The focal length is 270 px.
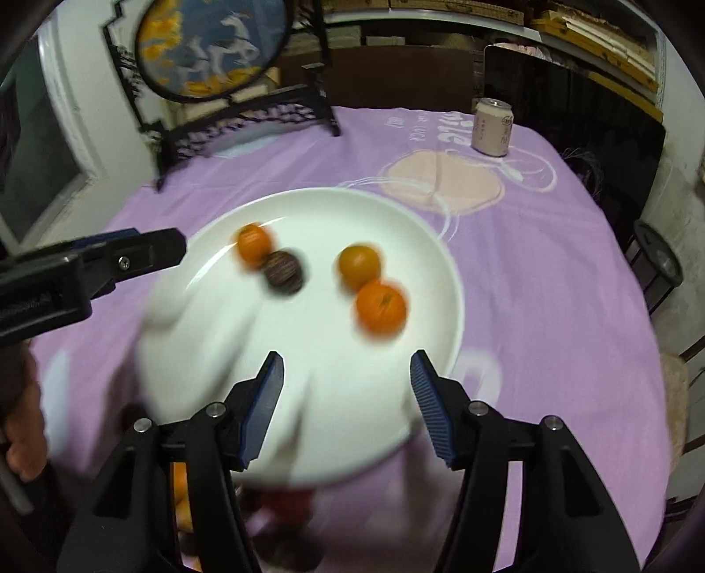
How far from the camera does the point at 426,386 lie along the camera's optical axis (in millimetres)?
96

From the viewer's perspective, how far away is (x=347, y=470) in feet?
0.378

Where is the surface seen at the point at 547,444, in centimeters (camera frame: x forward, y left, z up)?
(5.3, -5.8, -4.5)

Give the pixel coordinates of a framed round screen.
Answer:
(212, 49)

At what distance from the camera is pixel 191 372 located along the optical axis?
0.181 meters

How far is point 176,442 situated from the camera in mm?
61

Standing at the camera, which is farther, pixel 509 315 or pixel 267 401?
pixel 509 315

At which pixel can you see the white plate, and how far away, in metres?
[423, 247], 0.208 metres

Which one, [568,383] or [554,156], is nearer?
[568,383]

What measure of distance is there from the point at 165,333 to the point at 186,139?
45.1 centimetres

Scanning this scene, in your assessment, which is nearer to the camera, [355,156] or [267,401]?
[267,401]

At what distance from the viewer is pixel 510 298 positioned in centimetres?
19.7

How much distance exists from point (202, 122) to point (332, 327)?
49.4 centimetres

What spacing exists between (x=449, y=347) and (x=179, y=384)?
0.195 m

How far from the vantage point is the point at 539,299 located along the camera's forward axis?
191 mm

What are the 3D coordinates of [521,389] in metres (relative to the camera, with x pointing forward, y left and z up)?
(0.152, -0.121, -0.071)

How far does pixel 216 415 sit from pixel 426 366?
0.262 ft

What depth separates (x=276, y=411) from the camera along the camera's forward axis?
0.163 metres

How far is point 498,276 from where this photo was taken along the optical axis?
212 millimetres

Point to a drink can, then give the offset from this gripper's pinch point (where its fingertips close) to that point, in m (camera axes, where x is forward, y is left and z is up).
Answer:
[492,128], offset (0.187, -0.216, 0.278)
